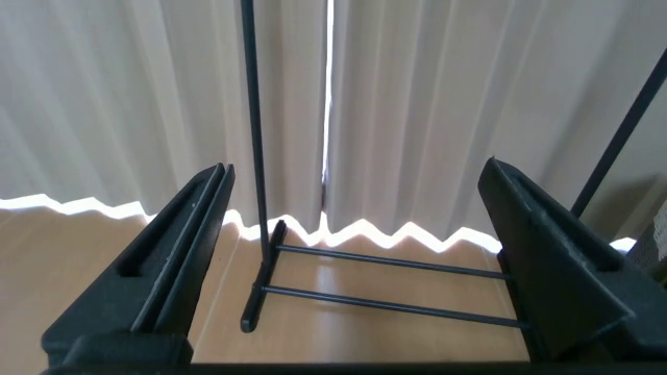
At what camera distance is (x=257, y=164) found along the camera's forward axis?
800 millimetres

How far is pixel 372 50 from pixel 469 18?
0.221 m

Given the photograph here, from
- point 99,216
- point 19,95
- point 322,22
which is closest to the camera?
point 322,22

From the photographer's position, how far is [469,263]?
3.518 ft

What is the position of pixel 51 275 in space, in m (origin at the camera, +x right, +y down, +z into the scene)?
(-0.820, 0.270, 1.000)

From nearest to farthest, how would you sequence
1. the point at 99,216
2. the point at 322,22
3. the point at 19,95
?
the point at 322,22
the point at 19,95
the point at 99,216

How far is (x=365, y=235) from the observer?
3.750ft

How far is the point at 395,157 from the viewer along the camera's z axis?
3.153ft

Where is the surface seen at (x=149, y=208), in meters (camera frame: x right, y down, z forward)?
(-0.614, 0.083, 1.163)

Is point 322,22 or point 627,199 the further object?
point 627,199

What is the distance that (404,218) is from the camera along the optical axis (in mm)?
1113

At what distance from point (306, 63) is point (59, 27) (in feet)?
1.992

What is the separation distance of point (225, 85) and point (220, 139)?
174 millimetres

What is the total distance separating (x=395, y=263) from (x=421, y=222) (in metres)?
0.167

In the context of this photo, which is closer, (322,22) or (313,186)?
(322,22)

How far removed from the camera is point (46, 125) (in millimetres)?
1018

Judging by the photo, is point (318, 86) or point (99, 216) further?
point (99, 216)

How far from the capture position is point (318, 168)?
1000 millimetres

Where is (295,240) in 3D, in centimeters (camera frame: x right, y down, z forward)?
(-11.2, 18.3, 112.9)

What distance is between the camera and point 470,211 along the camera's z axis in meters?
1.089

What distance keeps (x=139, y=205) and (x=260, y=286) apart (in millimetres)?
562

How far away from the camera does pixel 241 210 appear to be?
1151 mm

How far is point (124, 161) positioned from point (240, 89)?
486mm
